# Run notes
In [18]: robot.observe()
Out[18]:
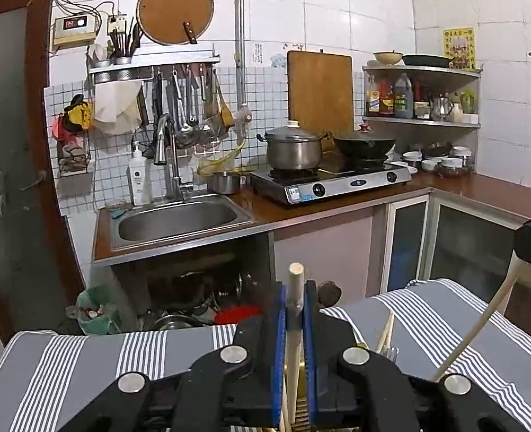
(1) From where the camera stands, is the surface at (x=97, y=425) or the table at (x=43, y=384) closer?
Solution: The surface at (x=97, y=425)
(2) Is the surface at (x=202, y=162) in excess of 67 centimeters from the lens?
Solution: Yes
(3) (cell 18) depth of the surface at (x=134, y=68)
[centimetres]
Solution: 121 centimeters
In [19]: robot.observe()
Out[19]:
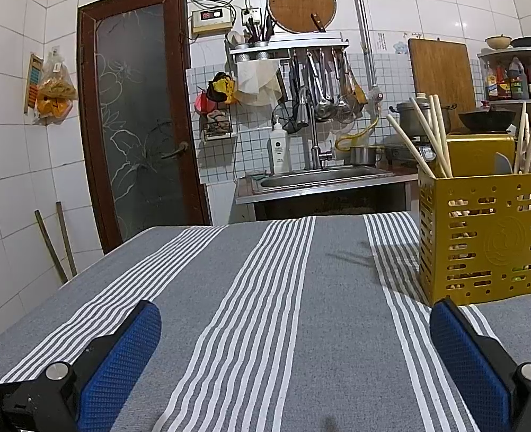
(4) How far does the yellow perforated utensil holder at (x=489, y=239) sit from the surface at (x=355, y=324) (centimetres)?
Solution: 15 centimeters
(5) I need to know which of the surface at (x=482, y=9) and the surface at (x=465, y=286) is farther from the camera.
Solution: The surface at (x=482, y=9)
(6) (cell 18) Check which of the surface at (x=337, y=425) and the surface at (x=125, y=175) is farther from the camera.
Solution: The surface at (x=125, y=175)
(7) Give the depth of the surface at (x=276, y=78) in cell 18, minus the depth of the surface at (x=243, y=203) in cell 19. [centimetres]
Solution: 53 centimeters
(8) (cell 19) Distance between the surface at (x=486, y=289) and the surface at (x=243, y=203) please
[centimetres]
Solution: 86 centimeters
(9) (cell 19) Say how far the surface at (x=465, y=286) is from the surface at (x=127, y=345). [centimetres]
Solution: 30 centimeters
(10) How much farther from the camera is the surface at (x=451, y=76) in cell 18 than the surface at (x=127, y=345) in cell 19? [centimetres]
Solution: 155 centimeters
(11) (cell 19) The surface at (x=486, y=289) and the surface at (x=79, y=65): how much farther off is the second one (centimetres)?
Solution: 119 centimeters
